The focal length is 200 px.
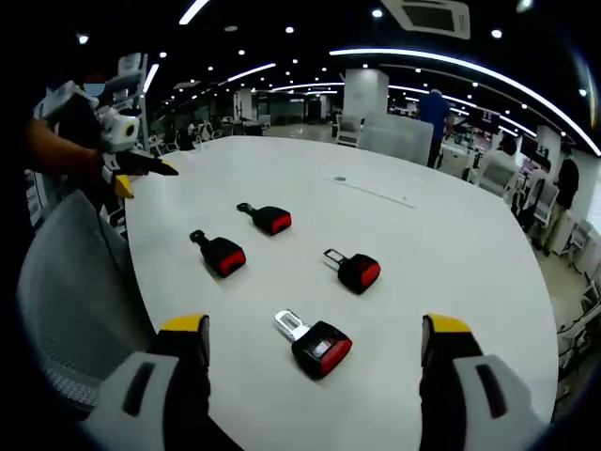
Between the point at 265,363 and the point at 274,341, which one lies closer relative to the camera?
the point at 265,363

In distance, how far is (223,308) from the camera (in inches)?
8.76

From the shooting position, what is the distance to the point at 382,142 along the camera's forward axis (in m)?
1.05

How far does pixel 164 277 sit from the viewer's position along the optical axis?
0.824 feet

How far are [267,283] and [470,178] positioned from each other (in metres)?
2.89

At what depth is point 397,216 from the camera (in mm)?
428

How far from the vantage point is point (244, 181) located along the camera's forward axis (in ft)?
1.94

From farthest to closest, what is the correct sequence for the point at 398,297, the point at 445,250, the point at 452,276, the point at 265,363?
1. the point at 445,250
2. the point at 452,276
3. the point at 398,297
4. the point at 265,363

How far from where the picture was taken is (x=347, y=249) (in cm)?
32.9

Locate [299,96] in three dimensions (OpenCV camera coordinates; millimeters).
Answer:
(-286, -4564, 5629)

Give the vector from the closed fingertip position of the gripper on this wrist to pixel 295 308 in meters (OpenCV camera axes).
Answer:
(-0.019, 0.034, 0.106)

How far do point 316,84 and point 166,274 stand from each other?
23.031 ft

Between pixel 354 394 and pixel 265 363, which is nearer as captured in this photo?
pixel 354 394

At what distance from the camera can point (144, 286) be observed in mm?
229

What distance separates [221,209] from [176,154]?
3.834ft

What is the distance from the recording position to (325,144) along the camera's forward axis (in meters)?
1.19

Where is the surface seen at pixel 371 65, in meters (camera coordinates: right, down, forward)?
(1.727, -4.472, 3.763)

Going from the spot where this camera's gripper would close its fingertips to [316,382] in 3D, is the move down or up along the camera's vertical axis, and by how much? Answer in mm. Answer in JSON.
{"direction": "down", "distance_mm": 88}

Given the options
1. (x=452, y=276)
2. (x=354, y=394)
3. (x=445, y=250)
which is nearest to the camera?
(x=354, y=394)

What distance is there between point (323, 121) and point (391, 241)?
6.35 meters

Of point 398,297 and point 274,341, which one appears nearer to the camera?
point 274,341

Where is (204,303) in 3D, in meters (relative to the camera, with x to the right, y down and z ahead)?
(-0.137, 0.096, 0.225)

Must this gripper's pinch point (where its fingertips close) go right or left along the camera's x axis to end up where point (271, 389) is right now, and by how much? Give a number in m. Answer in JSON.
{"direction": "left", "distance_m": 0.039}

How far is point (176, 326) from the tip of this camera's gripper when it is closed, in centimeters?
8.8

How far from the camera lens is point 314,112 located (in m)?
5.71

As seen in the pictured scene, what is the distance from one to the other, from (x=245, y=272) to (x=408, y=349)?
24.4 cm

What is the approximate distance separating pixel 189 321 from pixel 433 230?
464mm
